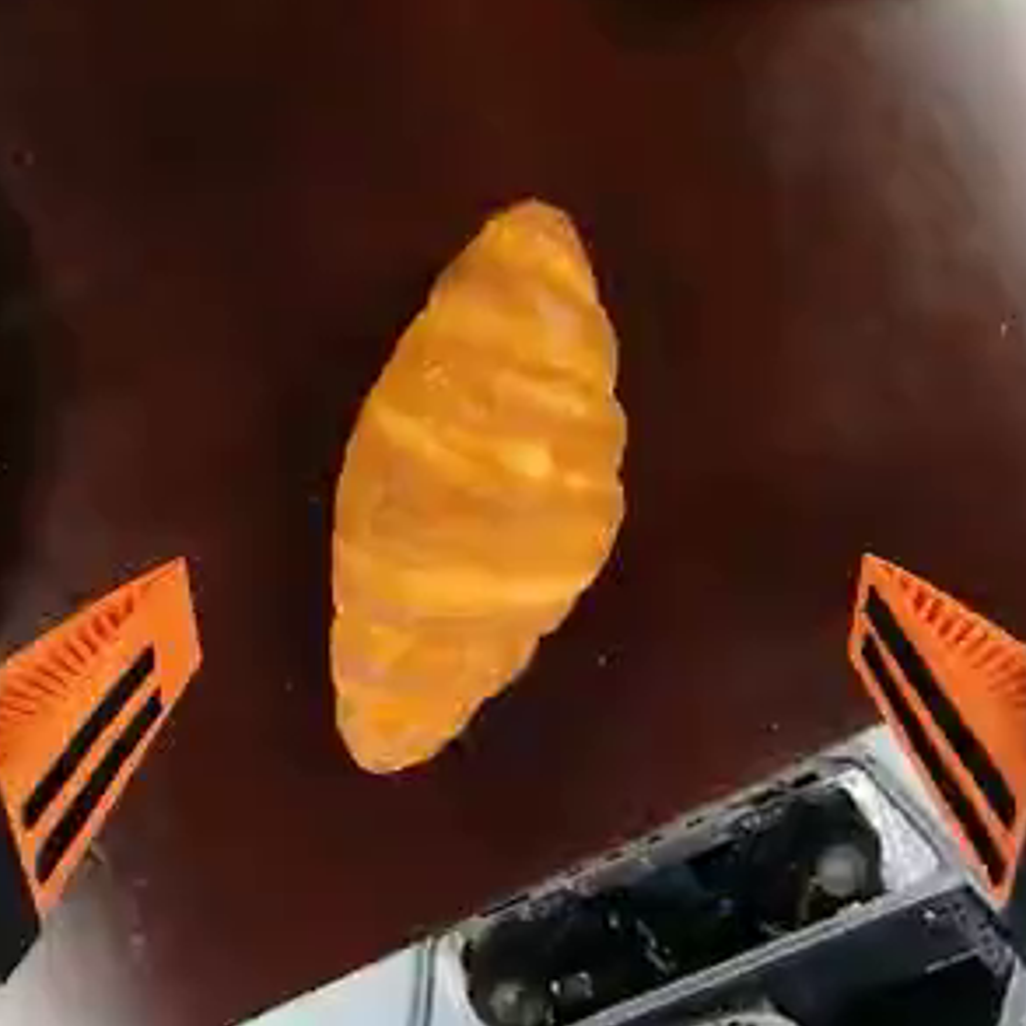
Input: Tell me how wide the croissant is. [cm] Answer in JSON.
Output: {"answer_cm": 6.7}
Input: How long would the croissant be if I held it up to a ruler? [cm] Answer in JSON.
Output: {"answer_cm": 12.0}
